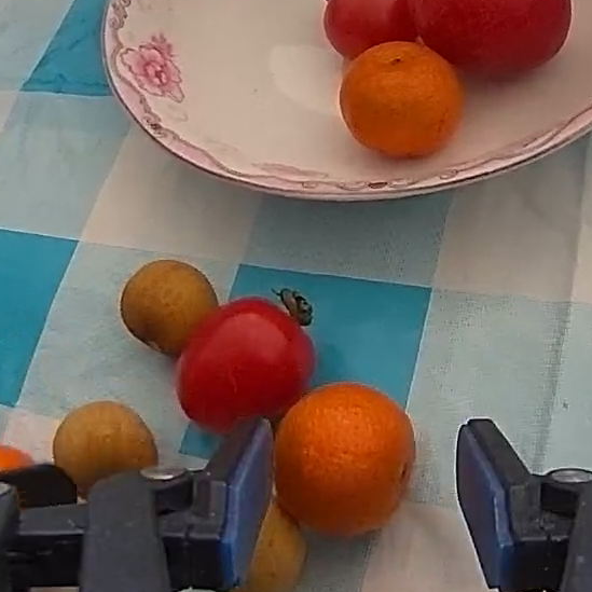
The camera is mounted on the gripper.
Input: one word, left or right: which side of the red tomato seen at [248, 359] is the small orange seen at [398, 86] on in the picture?
Output: right
Input: To bring the cherry tomato seen at [368, 14] to the red tomato seen at [248, 359], should the robot move it toward the left or the right side of the image?
Output: left
Input: Keeping the white floral plate seen at [219, 57] where it is, which way must the small orange seen at [398, 86] be moved to reach it, right or left?
Output: left
